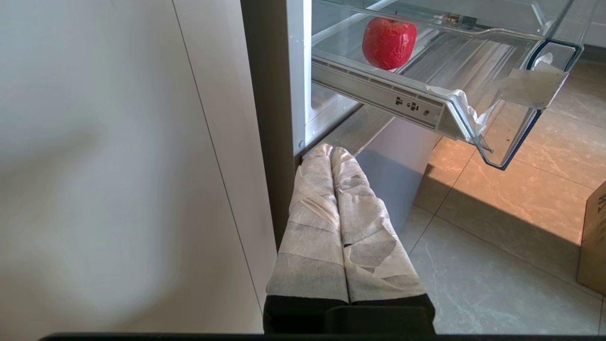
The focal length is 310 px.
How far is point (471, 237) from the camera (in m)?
1.221
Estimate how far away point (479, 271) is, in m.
1.126
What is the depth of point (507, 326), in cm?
99.2
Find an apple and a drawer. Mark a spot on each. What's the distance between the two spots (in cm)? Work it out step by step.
Apple: pixel (389, 42), depth: about 42.8 cm
Drawer: pixel (516, 85), depth: about 26.9 cm
Difference in the image plane: about 12.7 cm
Depth difference = 42.8 - 26.9 = 15.9 cm
Total distance = sqrt(difference in the image plane^2 + depth difference^2) = sqrt(12.7^2 + 15.9^2) = 20.3 cm
